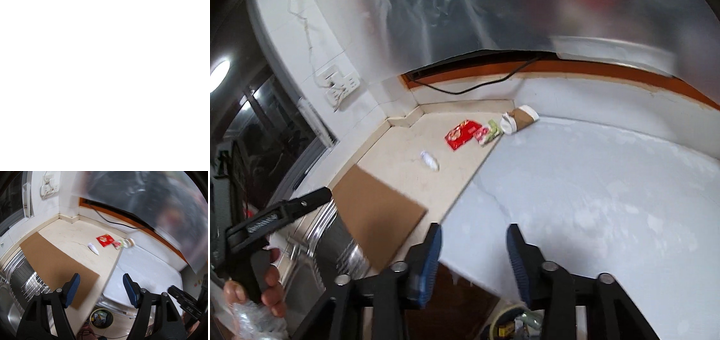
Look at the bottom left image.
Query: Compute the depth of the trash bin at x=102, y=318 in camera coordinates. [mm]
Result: 686 millimetres
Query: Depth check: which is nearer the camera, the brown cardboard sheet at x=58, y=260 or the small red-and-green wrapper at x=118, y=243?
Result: The brown cardboard sheet
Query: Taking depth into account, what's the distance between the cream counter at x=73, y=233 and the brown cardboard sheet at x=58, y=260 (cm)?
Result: 21.3 centimetres
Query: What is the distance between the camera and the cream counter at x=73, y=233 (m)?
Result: 0.466 metres
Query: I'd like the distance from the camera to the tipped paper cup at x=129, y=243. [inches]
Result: 18.5 inches
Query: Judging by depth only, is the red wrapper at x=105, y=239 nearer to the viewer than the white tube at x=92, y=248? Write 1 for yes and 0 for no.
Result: 0
